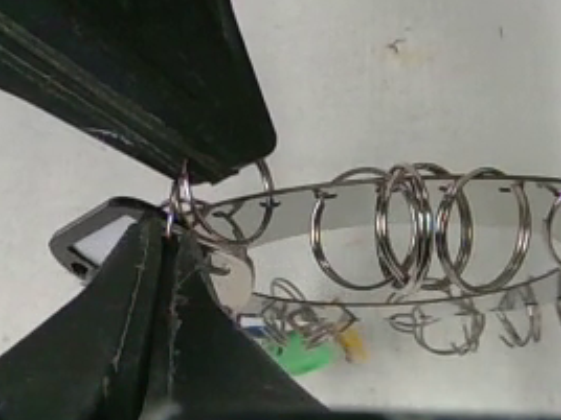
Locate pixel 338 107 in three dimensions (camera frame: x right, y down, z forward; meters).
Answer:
(0.028, -0.052, 0.415)

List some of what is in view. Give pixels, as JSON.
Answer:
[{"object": "keyring", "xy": [467, 230]}]

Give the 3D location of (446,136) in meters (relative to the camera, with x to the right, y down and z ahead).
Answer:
(0.077, -0.035, 0.393)

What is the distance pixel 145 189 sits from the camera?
0.436 m

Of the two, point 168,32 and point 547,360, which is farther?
point 547,360

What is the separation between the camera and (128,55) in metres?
0.121

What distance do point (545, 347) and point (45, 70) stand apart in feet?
0.931

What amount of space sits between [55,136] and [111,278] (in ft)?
1.211

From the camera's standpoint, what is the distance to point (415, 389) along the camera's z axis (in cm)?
36.5

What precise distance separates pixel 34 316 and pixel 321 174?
171 millimetres

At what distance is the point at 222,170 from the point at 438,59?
283 mm

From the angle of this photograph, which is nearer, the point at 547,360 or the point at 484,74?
the point at 547,360

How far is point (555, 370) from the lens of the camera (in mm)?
351

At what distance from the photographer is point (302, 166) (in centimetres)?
41.2

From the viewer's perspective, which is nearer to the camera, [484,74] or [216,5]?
[216,5]

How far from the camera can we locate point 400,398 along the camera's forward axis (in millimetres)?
366

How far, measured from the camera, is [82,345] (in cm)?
9.1

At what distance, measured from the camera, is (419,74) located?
0.406 metres
